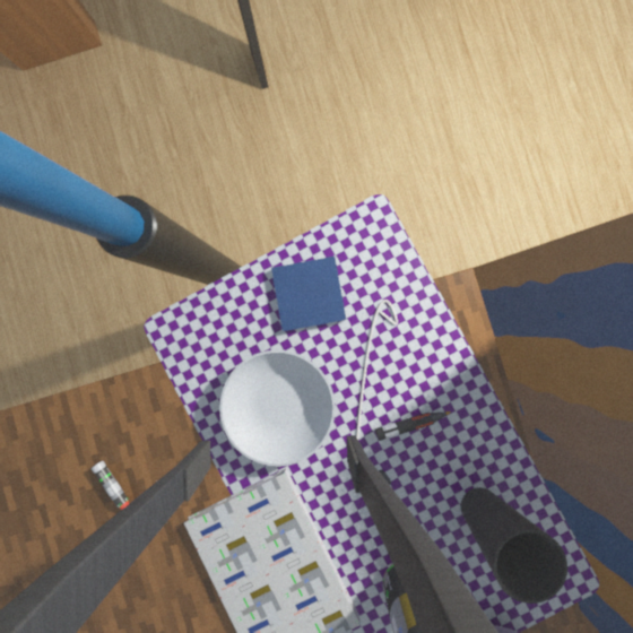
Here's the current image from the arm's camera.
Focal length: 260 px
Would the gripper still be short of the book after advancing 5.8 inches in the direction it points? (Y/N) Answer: Y
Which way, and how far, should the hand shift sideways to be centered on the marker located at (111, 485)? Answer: 10 inches to the left
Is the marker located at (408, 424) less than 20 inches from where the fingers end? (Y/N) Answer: Y
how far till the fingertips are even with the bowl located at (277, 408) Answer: 8 inches
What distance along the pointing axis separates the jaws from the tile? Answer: 8 inches
